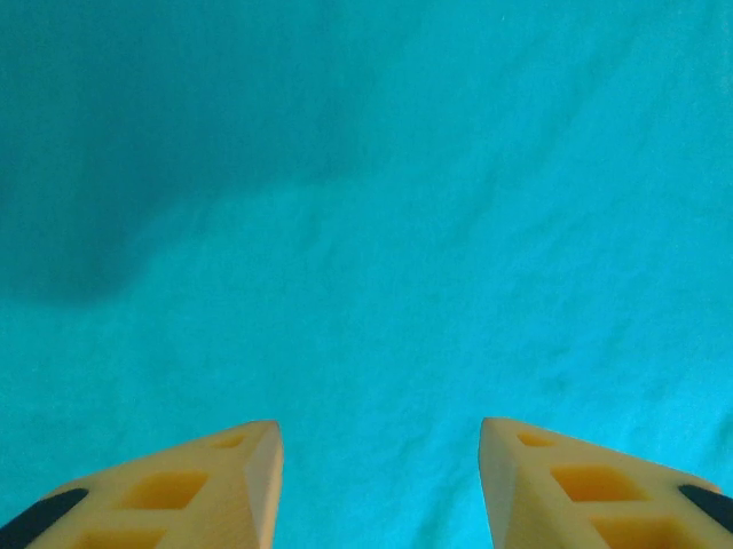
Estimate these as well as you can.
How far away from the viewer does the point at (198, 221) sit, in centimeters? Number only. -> 13.9
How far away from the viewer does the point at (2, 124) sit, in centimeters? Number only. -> 11.5
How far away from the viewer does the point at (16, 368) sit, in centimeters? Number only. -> 12.7
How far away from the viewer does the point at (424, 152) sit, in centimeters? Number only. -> 16.5
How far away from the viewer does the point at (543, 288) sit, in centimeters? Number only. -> 20.0
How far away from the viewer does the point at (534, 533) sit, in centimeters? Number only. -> 6.4
